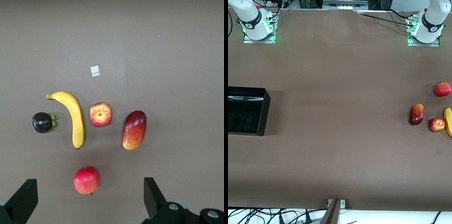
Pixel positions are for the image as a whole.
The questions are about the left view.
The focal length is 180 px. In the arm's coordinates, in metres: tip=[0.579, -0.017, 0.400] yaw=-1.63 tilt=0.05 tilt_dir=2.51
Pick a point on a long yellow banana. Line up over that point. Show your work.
Long yellow banana: at (75, 116)
Where the gripper would land: (102, 120)
Error right in the picture ≈ -0.081 m
Error up in the picture ≈ 0.008 m
Picture right, in the arm's axes = (cos(yaw), sin(yaw)) = (cos(-1.63), sin(-1.63)) = (-0.059, -0.998)
Picture up, in the arm's axes = (-sin(yaw), cos(yaw)) = (0.998, -0.059)
Move = error right × picture right + error up × picture up = -0.081 × (-0.059, -0.998) + 0.008 × (0.998, -0.059) = (0.013, 0.080) m
Goal = tip + move = (0.579, -0.017) + (0.013, 0.080) = (0.592, 0.063) m
Distance to move = √(0.013² + 0.080²) = 0.081 m
Lined up before the move (within 0.02 m)? 0.081 ≥ 0.02, so no
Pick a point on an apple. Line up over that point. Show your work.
Apple: at (100, 115)
Where the gripper would land: (102, 120)
Error right in the picture ≈ -0.006 m
Error up in the picture ≈ 0.016 m
Picture right, in the arm's axes = (cos(yaw), sin(yaw)) = (cos(-1.63), sin(-1.63)) = (-0.059, -0.998)
Picture up, in the arm's axes = (-sin(yaw), cos(yaw)) = (0.998, -0.059)
Move = error right × picture right + error up × picture up = -0.006 × (-0.059, -0.998) + 0.016 × (0.998, -0.059) = (0.016, 0.005) m
Goal = tip + move = (0.579, -0.017) + (0.016, 0.005) = (0.595, -0.012) m
Distance to move = √(0.016² + 0.005²) = 0.017 m
Lined up before the move (within 0.02 m)? 0.017 < 0.02, so yes
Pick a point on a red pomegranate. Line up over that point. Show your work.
Red pomegranate: at (87, 180)
Where the gripper would land: (102, 120)
Error right in the picture ≈ -0.049 m
Error up in the picture ≈ -0.179 m
Picture right, in the arm's axes = (cos(yaw), sin(yaw)) = (cos(-1.63), sin(-1.63)) = (-0.059, -0.998)
Picture up, in the arm's axes = (-sin(yaw), cos(yaw)) = (0.998, -0.059)
Move = error right × picture right + error up × picture up = -0.049 × (-0.059, -0.998) + (-0.179) × (0.998, -0.059) = (-0.176, 0.059) m
Goal = tip + move = (0.579, -0.017) + (-0.176, 0.059) = (0.403, 0.042) m
Distance to move = √((-0.176)² + 0.059²) = 0.186 m
Lined up before the move (within 0.02 m)? 0.186 ≥ 0.02, so no
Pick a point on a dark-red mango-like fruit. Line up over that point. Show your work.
Dark-red mango-like fruit: at (135, 129)
Where the gripper would land: (102, 120)
Error right in the picture ≈ 0.093 m
Error up in the picture ≈ -0.029 m
Picture right, in the arm's axes = (cos(yaw), sin(yaw)) = (cos(-1.63), sin(-1.63)) = (-0.059, -0.998)
Picture up, in the arm's axes = (-sin(yaw), cos(yaw)) = (0.998, -0.059)
Move = error right × picture right + error up × picture up = 0.093 × (-0.059, -0.998) + (-0.029) × (0.998, -0.059) = (-0.034, -0.091) m
Goal = tip + move = (0.579, -0.017) + (-0.034, -0.091) = (0.545, -0.108) m
Distance to move = √((-0.034)² + (-0.091)²) = 0.097 m
Lined up before the move (within 0.02 m)? 0.097 ≥ 0.02, so no
